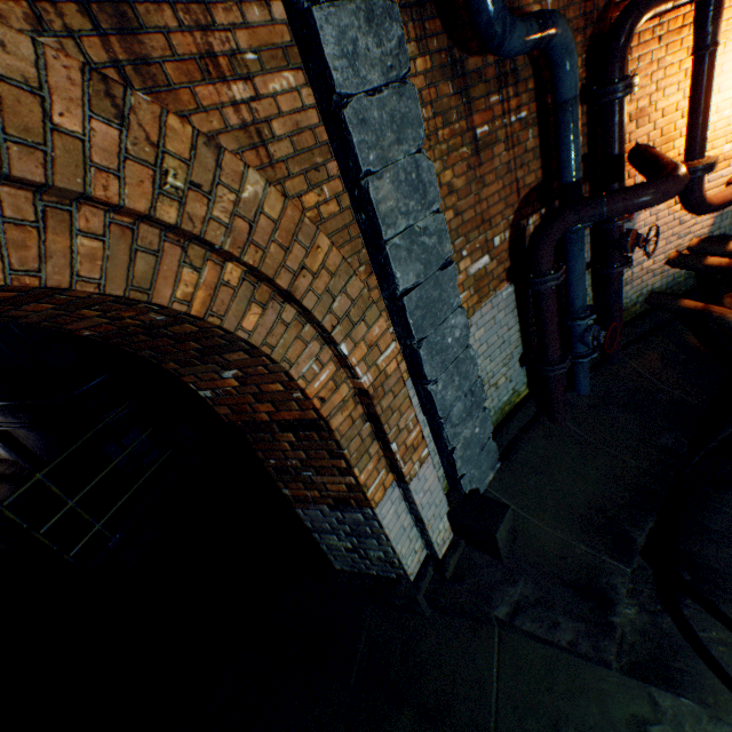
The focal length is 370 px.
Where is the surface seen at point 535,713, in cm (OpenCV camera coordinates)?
(128, 261, 276)

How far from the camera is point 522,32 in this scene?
7.88 feet

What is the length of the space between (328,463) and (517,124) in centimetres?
330

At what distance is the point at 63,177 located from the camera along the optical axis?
3.69 ft

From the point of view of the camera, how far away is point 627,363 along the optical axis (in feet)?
15.6

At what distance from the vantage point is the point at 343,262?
83.3 inches

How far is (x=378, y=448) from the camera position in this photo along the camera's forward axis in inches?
112

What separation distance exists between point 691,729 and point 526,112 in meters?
4.76

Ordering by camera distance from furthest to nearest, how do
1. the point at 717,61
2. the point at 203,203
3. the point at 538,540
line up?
1. the point at 717,61
2. the point at 538,540
3. the point at 203,203

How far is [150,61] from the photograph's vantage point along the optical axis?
142 centimetres

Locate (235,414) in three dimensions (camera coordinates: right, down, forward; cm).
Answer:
(-94, 35, 262)

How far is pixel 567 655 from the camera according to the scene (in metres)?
2.91

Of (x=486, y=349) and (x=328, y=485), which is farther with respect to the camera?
(x=486, y=349)

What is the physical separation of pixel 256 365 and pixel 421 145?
1.81m

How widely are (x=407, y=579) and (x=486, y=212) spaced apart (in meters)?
3.45

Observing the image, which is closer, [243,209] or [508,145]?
[243,209]

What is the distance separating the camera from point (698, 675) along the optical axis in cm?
259

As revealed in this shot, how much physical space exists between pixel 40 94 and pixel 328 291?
130 cm

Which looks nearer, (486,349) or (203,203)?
(203,203)

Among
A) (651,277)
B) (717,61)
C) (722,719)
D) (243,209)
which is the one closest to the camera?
(243,209)

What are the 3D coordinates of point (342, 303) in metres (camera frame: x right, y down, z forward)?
(-0.14, -0.37, 2.16)

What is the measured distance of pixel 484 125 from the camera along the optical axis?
3.01 meters

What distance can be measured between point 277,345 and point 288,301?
251 mm
